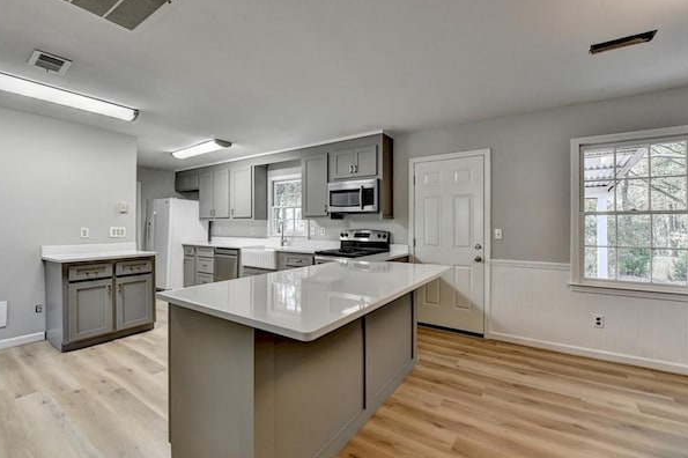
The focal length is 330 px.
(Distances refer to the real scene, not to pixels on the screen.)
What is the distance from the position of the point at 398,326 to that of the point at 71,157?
388cm

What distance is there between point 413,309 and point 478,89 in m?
1.95

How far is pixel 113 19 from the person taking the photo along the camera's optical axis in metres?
1.74

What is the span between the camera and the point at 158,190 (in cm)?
621

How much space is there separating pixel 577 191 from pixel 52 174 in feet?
17.4

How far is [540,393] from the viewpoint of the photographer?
7.97ft

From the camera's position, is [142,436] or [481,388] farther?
[481,388]

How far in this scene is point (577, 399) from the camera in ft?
7.72

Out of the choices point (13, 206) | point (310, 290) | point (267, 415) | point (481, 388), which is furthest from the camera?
point (13, 206)

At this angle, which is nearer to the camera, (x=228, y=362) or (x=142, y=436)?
(x=228, y=362)

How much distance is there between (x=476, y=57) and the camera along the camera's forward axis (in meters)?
2.25

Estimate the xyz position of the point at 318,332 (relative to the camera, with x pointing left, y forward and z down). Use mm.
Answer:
(85, 1077, 339)

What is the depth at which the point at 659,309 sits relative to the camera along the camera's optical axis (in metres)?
2.85

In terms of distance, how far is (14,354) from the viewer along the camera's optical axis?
2.99m

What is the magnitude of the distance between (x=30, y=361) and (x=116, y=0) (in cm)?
308

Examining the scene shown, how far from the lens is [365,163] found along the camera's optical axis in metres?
4.06

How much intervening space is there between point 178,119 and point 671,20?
3971 mm

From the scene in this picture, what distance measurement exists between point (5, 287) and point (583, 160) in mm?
5677

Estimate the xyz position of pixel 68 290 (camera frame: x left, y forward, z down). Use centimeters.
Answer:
(261, 306, 58)

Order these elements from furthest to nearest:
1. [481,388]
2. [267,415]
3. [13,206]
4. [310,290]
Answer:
[13,206], [481,388], [310,290], [267,415]

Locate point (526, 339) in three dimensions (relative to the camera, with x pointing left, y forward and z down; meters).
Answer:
(-1.86, 3.39, 1.12)

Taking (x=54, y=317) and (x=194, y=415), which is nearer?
(x=194, y=415)

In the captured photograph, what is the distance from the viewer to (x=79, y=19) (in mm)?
1758
